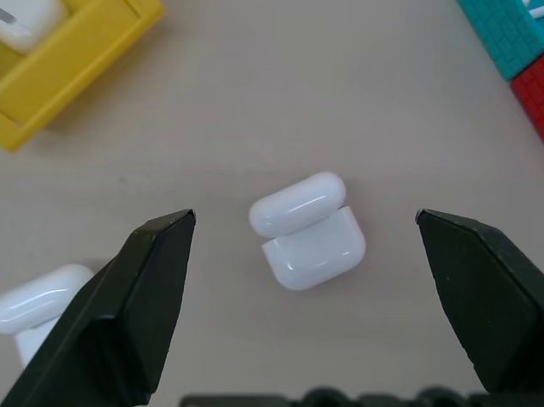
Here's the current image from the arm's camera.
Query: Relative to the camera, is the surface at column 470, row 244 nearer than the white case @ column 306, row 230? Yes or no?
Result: Yes.
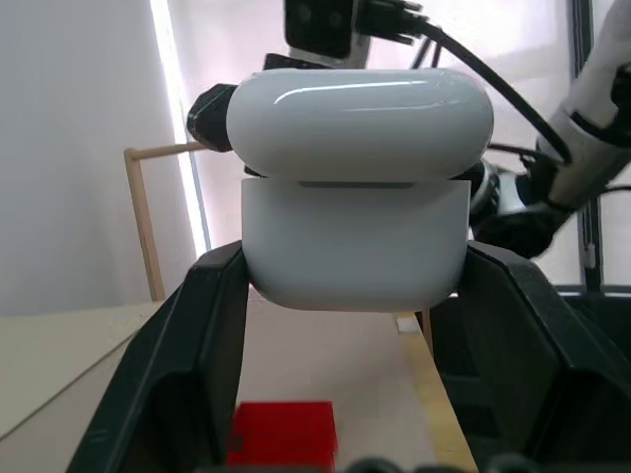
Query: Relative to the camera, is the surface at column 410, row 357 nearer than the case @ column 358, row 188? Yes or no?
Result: No.
